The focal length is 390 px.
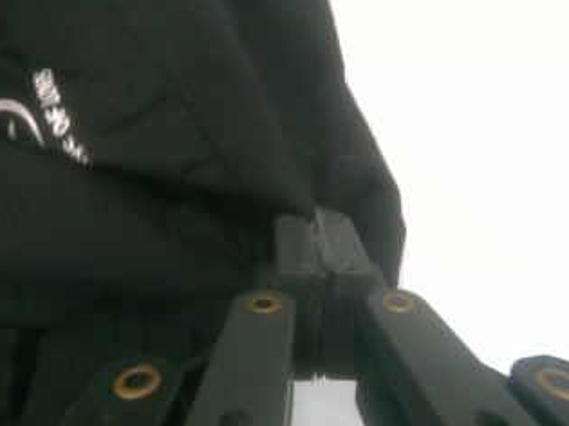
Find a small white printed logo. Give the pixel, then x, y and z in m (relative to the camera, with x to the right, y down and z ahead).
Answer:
[37, 120], at (-0.088, -0.033, 0.136)

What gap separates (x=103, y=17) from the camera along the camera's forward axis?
13.0cm

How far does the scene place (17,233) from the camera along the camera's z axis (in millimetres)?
124

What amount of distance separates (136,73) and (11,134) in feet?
0.17

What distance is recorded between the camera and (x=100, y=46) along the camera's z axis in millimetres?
131

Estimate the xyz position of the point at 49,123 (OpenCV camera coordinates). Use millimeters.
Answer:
(-83, -32, 136)

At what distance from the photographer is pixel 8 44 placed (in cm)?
13.6

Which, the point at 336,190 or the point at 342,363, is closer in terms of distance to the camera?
the point at 342,363

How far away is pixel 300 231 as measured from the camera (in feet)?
0.33

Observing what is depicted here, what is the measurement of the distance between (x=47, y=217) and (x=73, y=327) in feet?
0.13

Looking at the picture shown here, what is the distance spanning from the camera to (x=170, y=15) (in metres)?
0.12

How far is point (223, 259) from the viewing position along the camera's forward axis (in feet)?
0.41

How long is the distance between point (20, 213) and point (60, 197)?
13mm

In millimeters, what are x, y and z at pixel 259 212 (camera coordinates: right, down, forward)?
(-8, 0, 122)

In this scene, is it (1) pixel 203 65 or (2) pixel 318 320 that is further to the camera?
(1) pixel 203 65

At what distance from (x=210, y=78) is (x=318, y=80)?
0.04 meters

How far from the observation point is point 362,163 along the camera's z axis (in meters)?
0.13

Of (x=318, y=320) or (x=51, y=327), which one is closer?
(x=318, y=320)
